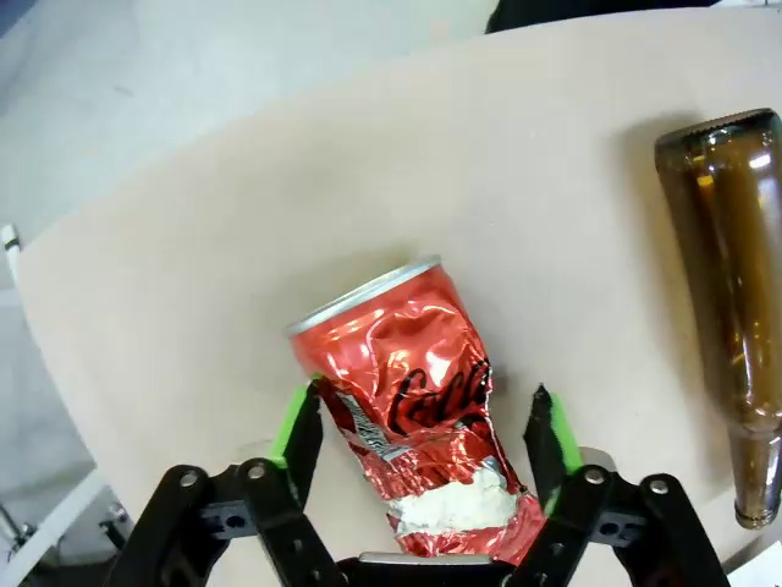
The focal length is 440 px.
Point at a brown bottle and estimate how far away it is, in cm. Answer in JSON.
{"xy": [717, 165], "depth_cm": 10.3}
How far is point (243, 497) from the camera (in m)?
0.094
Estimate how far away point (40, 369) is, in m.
1.138
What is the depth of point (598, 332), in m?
0.160
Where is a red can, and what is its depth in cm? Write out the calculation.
Location: (395, 347)
Edge pixels: (362, 463), (487, 400)
Size in pixels = √((487 − 362)² + (463 − 400)²) = 140 px
Real size ≈ 4.1 cm
Depth = focal length × real size / size in pixels = 440 × 4.1 / 140 = 12.9 cm
